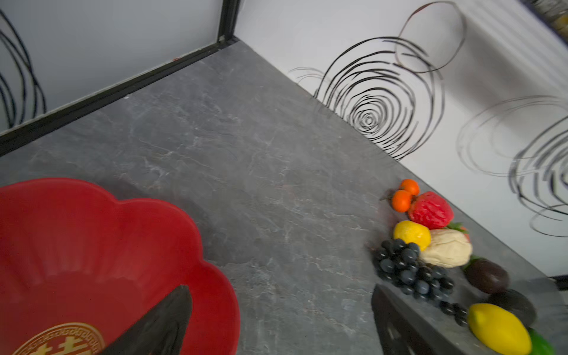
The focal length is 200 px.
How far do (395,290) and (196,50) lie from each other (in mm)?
577

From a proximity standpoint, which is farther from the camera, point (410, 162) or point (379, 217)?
point (410, 162)

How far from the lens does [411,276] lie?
285mm

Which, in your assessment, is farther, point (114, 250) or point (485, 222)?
point (485, 222)

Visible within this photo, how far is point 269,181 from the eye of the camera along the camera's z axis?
319 mm

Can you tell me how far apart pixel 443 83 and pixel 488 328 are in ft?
1.475

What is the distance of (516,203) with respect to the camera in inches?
20.98

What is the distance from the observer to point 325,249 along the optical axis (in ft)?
0.989

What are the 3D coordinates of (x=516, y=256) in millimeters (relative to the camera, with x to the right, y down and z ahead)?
(681, 207, 574)

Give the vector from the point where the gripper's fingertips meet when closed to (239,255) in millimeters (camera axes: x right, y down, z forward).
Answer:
(-53, 38, 151)

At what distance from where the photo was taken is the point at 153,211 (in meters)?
0.188

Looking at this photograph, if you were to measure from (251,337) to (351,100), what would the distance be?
53.1 cm

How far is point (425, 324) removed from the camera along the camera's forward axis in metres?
0.068

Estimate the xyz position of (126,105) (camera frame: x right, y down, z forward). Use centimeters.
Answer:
(-21.8, -9.7, 27.7)

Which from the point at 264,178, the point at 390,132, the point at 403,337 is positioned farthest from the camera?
the point at 390,132

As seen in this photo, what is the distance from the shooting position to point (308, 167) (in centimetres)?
37.6

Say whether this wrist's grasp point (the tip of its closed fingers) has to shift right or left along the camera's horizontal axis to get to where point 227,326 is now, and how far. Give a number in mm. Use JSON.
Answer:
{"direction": "left", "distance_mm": 48}

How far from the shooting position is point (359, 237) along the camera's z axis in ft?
1.128

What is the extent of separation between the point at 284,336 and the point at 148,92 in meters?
0.366

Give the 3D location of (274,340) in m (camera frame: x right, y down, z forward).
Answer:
(-0.008, 0.165, 0.218)

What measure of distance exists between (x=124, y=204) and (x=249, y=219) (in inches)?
5.48

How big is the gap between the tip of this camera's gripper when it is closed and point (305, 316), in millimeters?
185

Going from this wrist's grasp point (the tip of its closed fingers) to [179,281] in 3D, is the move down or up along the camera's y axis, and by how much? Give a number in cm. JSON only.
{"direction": "down", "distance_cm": 4.4}

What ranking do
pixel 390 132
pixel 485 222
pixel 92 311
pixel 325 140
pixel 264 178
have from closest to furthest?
pixel 92 311 → pixel 264 178 → pixel 325 140 → pixel 390 132 → pixel 485 222

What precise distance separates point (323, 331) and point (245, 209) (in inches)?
6.84

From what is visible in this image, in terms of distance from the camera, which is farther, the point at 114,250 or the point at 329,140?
the point at 329,140

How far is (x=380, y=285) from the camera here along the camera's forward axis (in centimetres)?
9.0
